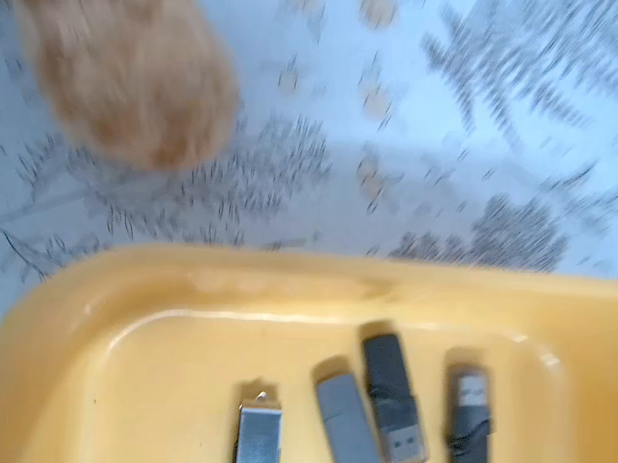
Query: Which sits further from the lens, the spot at pixel (x=564, y=92) or the spot at pixel (x=120, y=213)?
[A] the spot at pixel (x=120, y=213)
[B] the spot at pixel (x=564, y=92)
Result: B
Query: Which sits further from the lens, the spot at pixel (x=123, y=92) or the spot at pixel (x=467, y=162)?
[A] the spot at pixel (x=123, y=92)
[B] the spot at pixel (x=467, y=162)
Result: B
Query: The spot at pixel (x=478, y=209) is how far from the camera?
[A] 32.6 centimeters
[B] 20.8 centimeters
Result: B
Query: Estimate the camera's range to the spot at pixel (x=339, y=244).
[A] 19.0 centimeters
[B] 34.1 centimeters
Result: A
Query: Depth reading at the spot at pixel (x=483, y=261)?
[A] 20.5 centimeters
[B] 9.5 centimeters
[C] 44.5 centimeters
Result: A
Query: If you measured straight from the spot at pixel (x=564, y=92) to the spot at pixel (x=339, y=244) with a ruler, what would you get?
[A] 6.4 centimeters
[B] 28.8 centimeters
[C] 13.6 centimeters
[D] 61.1 centimeters
Result: C
